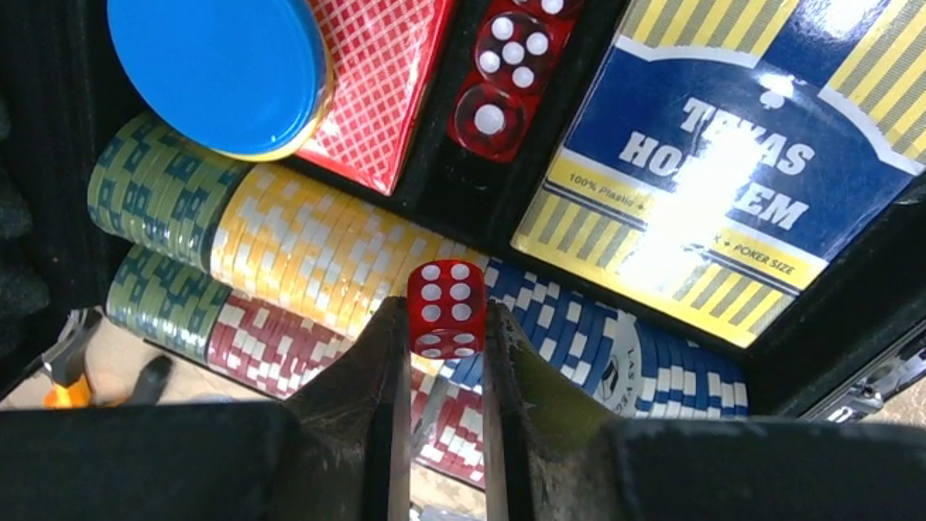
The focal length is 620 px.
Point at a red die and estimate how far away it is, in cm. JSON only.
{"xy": [445, 285], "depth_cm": 14.1}
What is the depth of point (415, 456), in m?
0.19
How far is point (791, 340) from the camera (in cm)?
14.9
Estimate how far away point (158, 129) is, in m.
0.16
